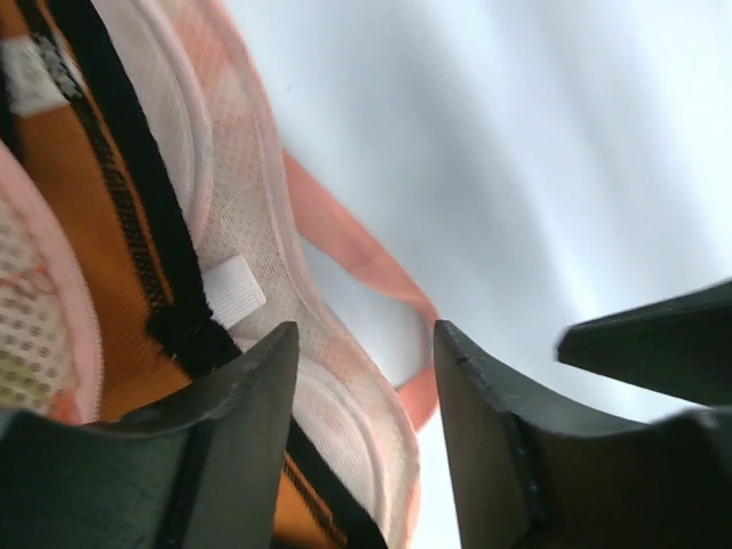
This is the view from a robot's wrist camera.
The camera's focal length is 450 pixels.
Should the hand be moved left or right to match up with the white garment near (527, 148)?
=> Right
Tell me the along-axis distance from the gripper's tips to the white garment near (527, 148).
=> Approximately 10.5 centimetres
